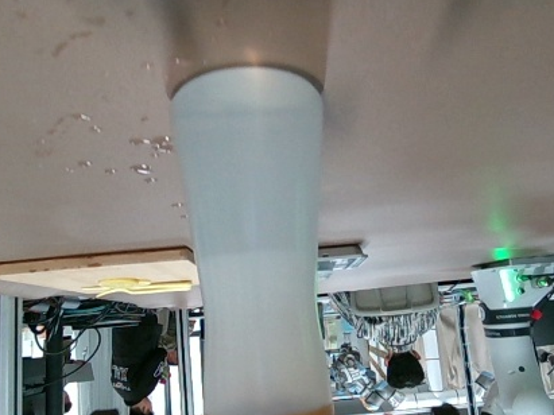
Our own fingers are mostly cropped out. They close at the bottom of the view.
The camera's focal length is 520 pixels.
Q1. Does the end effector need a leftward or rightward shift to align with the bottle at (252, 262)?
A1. left

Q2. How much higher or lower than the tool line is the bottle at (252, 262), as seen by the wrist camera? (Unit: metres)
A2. up: 0.038

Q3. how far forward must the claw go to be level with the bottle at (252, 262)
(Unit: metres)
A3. 0.052

